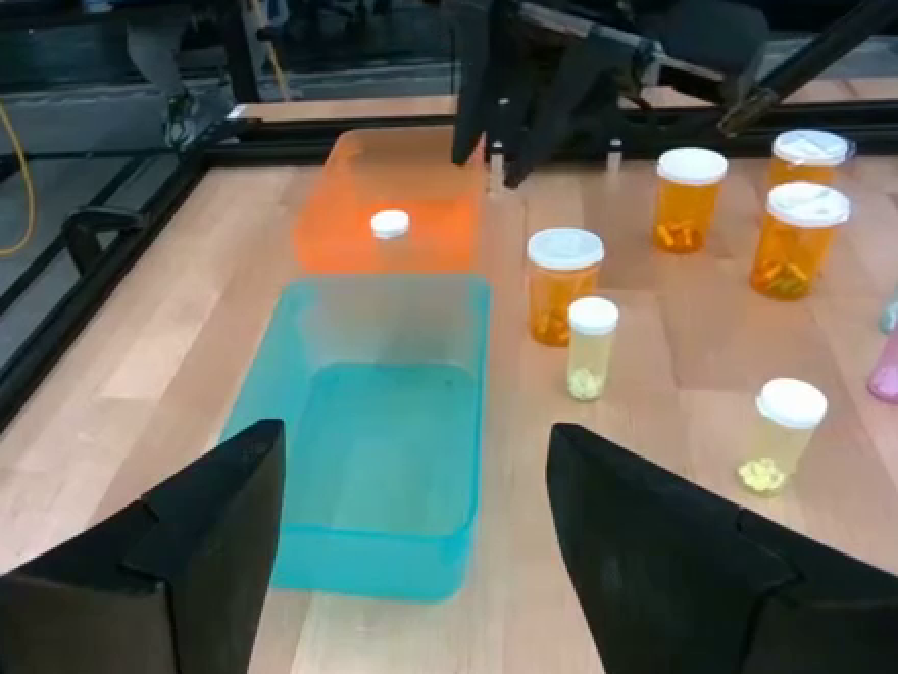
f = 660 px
The approach depth from the fingertips to the orange bin seen at (386, 229) is about 359 mm.
The forward offset of the teal bin seen at (386, 448) from the gripper's fingertips along the approach axis is 251 mm.
